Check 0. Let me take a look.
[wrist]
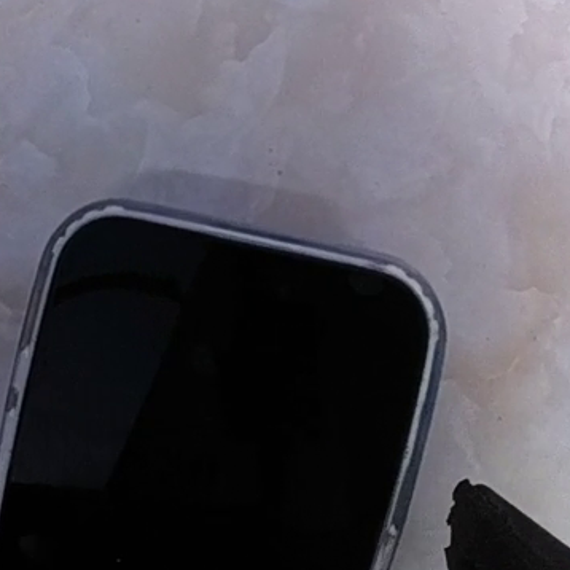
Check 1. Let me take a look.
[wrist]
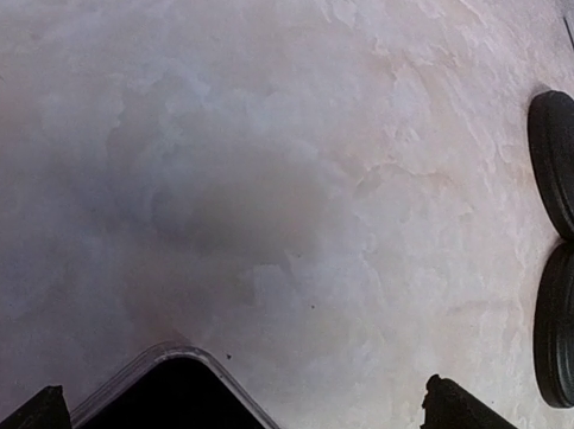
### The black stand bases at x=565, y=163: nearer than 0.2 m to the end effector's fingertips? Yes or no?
no

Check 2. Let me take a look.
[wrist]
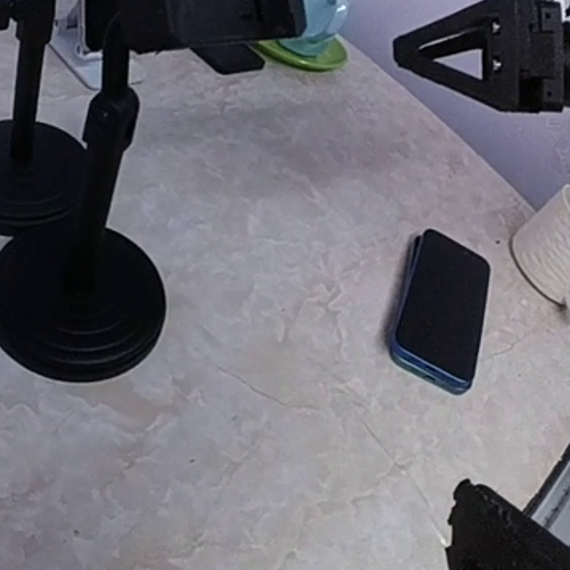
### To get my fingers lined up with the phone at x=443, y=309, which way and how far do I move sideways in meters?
0.183 to the right

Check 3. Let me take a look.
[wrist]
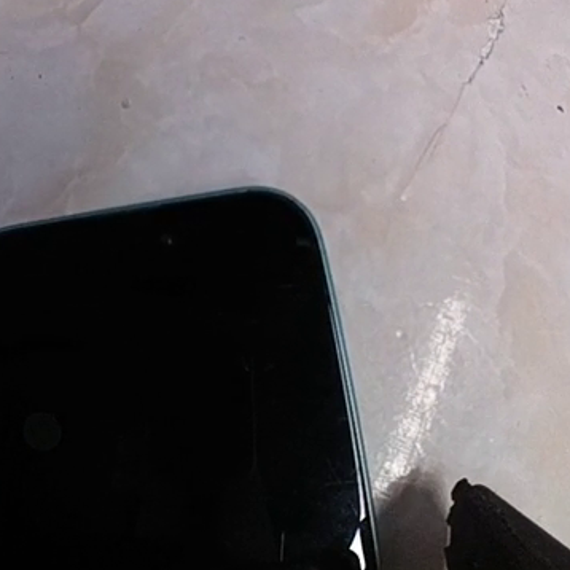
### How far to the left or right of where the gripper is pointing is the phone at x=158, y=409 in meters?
0.010 to the left

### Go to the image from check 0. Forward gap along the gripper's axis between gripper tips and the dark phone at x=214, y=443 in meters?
0.012

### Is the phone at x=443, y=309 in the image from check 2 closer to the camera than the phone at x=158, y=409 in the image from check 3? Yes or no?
no

